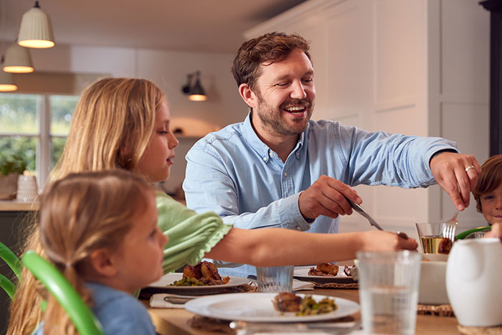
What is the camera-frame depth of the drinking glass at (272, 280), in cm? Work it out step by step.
Edges: (256, 279), (293, 279)
Physical size across the view ≈ 7.0 cm
Size in the image = 293 - 256 = 37 px
Focal length ≈ 600 px
Depth = focal length · physical size / size in the image = 600 · 7.0 / 37 = 113.5 cm
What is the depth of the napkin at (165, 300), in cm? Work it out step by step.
Edges: (149, 299), (189, 300)
Physical size across the view ≈ 7.0 cm
Size in the image = √((189 - 149)² + (300 - 299)²) = 40 px
Depth = focal length · physical size / size in the image = 600 · 7.0 / 40 = 105.0 cm
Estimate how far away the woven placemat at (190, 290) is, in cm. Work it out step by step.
Edges: (138, 294), (255, 284)
Physical size across the view ≈ 24.3 cm
Size in the image = √((255 - 138)² + (294 - 284)²) = 117 px
Depth = focal length · physical size / size in the image = 600 · 24.3 / 117 = 124.6 cm
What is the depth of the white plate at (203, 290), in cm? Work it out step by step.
Edges: (142, 291), (251, 280)
Physical size across the view ≈ 22.2 cm
Size in the image = √((251 - 142)² + (291 - 280)²) = 110 px
Depth = focal length · physical size / size in the image = 600 · 22.2 / 110 = 121.1 cm
